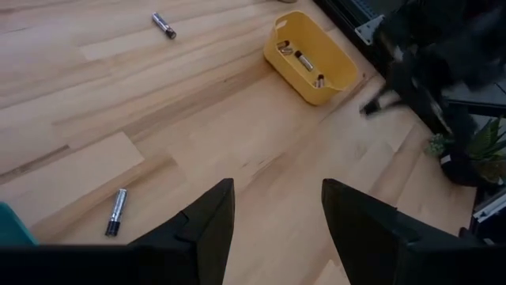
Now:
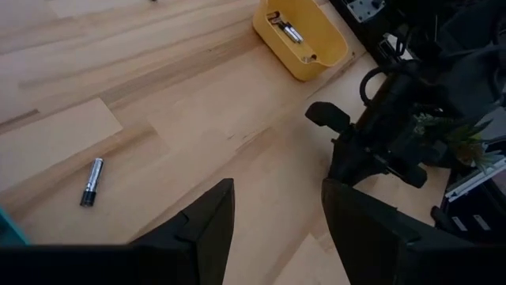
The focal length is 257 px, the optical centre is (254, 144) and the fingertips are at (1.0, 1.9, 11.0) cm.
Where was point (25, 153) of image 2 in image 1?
[57, 186]
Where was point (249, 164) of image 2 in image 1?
[265, 191]
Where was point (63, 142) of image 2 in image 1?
[91, 175]
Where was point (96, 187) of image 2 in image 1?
[120, 217]
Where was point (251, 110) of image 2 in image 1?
[265, 136]
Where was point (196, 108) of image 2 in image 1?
[212, 137]
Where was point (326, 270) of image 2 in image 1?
out of view
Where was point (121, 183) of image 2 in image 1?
[143, 212]
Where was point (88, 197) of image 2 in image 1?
[113, 227]
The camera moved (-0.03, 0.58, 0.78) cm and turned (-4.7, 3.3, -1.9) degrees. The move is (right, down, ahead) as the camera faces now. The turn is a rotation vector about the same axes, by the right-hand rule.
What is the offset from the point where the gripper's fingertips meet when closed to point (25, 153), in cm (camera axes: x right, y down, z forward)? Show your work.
Match in image 1: (57, 186)
Lens distortion: small
With the camera's turn undone = (57, 186) rotated by (4.7, -3.3, 1.9) degrees = (33, 159)
Shift in x = 33 - 25 = 8 px, too small to triangulate
Depth ≈ 21.8 cm
Right of the camera ≈ -19.7 cm
Down from the camera ≈ 0.8 cm
From the fingertips = (right, down, depth) - fingertips = (-19.7, 0.8, 21.8) - (1.0, 1.9, 11.0) = (-20.7, -1.1, 10.8) cm
Between the fingers? no
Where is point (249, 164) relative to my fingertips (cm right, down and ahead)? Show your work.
Match in image 1: (265, 191)
Lens distortion: small
With the camera's turn undone = (265, 191) rotated by (4.7, -3.3, 1.9) degrees = (249, 170)
Shift in y = 170 - 164 = 6 px, too small to triangulate
Depth ≈ 32.3 cm
Right of the camera = (x - centre x) * depth / focal length = (249 - 254) * 32.3 / 257 = -0.6 cm
Down from the camera = (y - centre y) * depth / focal length = (164 - 144) * 32.3 / 257 = 2.5 cm
From the fingertips = (right, down, depth) - fingertips = (-0.6, 2.5, 32.3) - (1.0, 1.9, 11.0) = (-1.6, 0.6, 21.3) cm
Between the fingers? no
